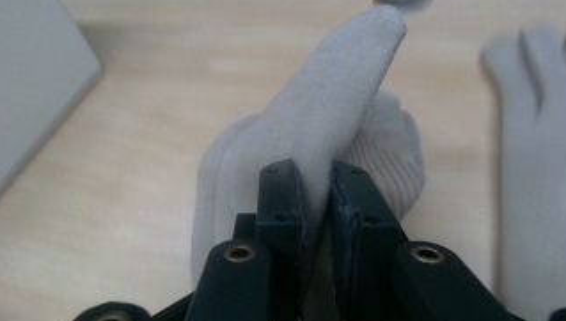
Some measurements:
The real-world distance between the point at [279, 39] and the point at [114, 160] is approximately 6.4 inches.
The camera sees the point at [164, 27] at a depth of 14.4 inches.
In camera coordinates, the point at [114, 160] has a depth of 10.4 inches.
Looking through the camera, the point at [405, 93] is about 10.2 inches away.
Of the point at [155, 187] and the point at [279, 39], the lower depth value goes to the point at [155, 187].
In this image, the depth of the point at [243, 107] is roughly 10.9 inches.
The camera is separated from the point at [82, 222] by 9.2 inches.
